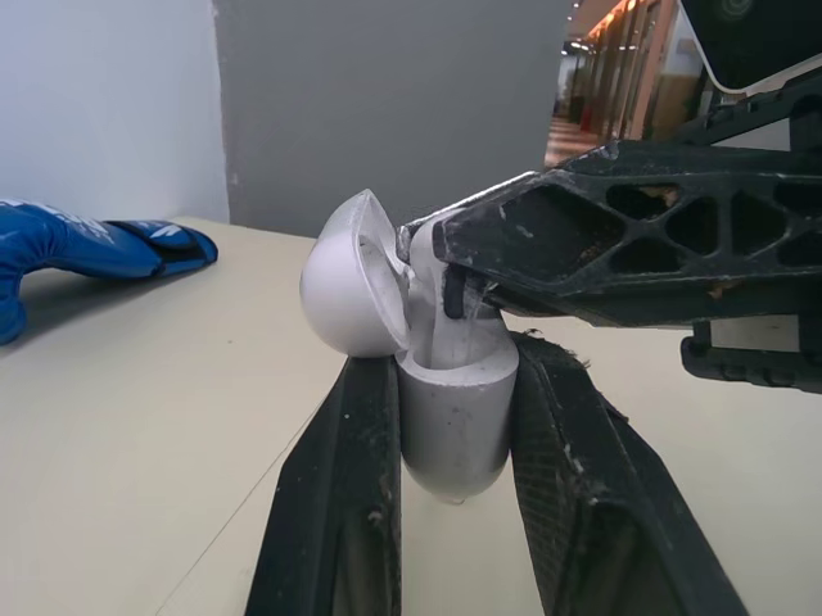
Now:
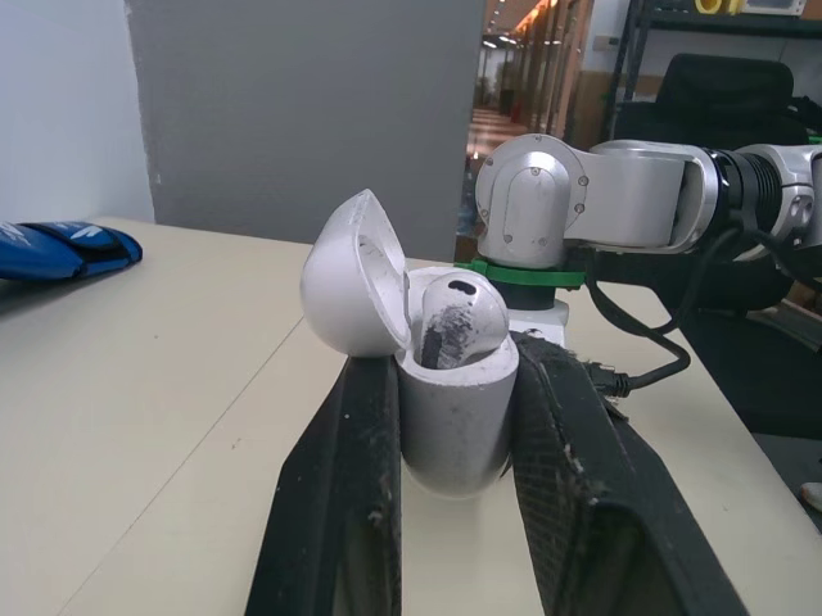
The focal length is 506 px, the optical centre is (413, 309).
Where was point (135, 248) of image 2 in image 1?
[211, 248]
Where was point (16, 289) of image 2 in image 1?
[97, 286]
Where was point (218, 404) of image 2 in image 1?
[297, 422]
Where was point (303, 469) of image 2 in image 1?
on the gripper
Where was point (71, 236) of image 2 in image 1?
[151, 235]
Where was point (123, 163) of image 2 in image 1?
[202, 163]
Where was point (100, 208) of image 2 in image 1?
[179, 208]
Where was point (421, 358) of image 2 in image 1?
moved
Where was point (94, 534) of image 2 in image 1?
[166, 566]
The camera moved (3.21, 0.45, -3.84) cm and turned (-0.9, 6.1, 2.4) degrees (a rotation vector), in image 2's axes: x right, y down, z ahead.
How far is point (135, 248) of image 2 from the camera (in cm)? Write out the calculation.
In image 1: (211, 248)
Lens distortion: small
With the camera's turn undone = (211, 248) rotated by (0.9, -6.1, -2.4) degrees = (142, 247)
Shift in x = 142 - 135 = 7 px, too small to triangulate
Depth: about 58.0 cm
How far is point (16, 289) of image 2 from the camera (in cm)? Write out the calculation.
In image 1: (97, 286)
Lens distortion: small
With the camera's turn undone = (97, 286) rotated by (0.9, -6.1, -2.4) degrees = (15, 291)
Shift in y = 291 - 289 = 2 px, too small to triangulate
Depth: about 50.4 cm
